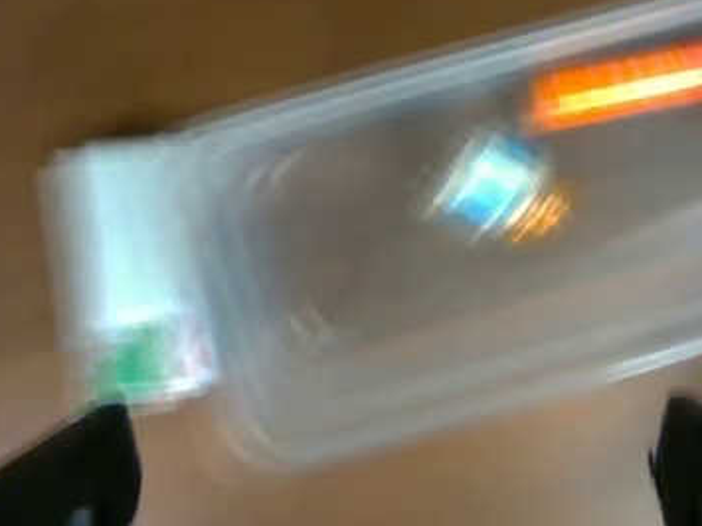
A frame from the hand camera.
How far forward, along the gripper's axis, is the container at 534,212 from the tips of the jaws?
23.2 cm
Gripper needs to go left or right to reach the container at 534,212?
right
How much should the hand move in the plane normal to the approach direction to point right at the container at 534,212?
right: 6.9 cm, down: 8.2 cm
